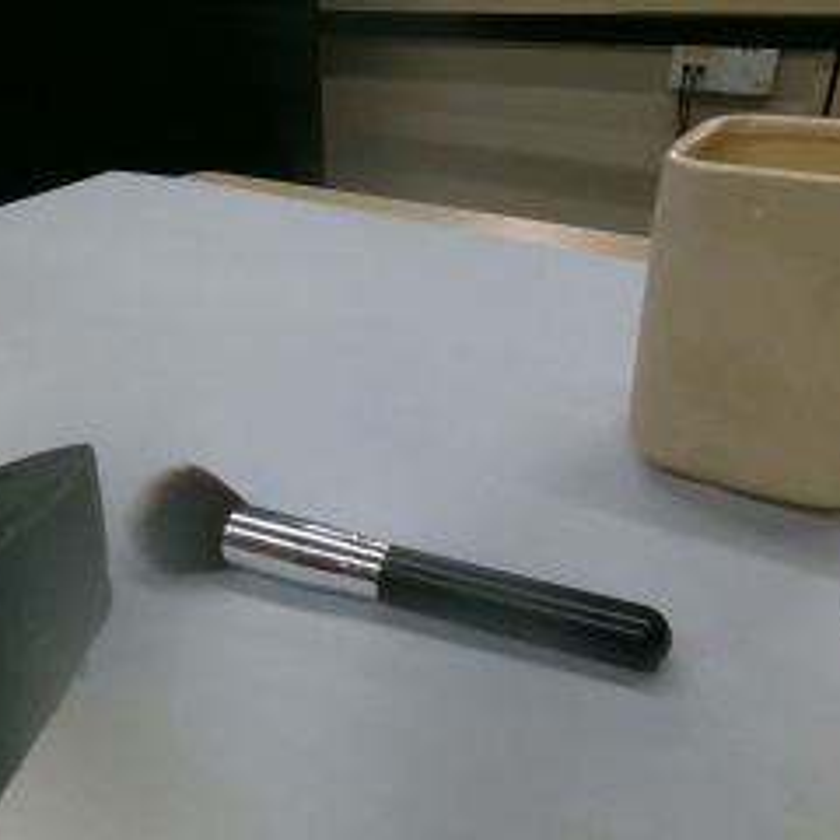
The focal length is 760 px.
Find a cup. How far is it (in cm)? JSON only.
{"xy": [817, 211], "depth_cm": 20.1}
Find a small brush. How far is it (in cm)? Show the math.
Position in the image: (201, 533)
Opposite edges: (137, 508), (664, 621)
Span in pixels = √((664 − 137)² + (621 − 508)²) = 539 px
Real span ≈ 15.6 cm
Depth = focal length × real span / span in pixels = 760 × 15.6 / 539 = 22.0 cm
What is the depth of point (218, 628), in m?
0.218
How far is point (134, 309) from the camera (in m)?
0.414
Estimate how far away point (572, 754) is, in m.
0.180
